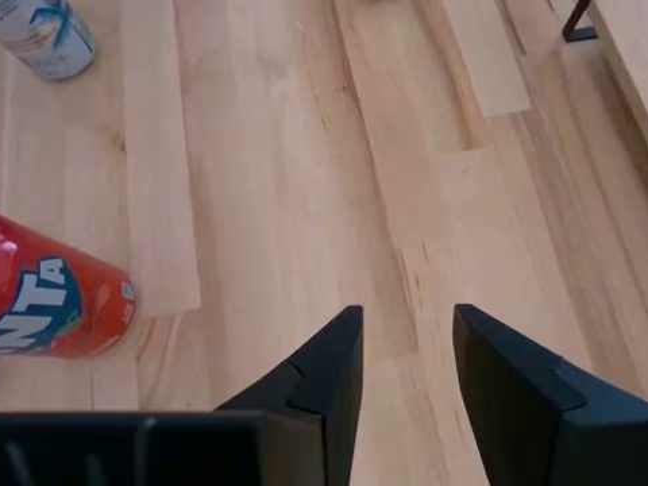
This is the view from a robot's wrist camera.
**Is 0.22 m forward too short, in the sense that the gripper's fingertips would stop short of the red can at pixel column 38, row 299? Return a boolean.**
false

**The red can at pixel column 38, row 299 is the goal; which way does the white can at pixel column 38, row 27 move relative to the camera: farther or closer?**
closer

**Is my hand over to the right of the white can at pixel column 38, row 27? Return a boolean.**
true

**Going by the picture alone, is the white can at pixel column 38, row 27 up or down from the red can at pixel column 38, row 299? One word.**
up

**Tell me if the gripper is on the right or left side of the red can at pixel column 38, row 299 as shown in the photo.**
right

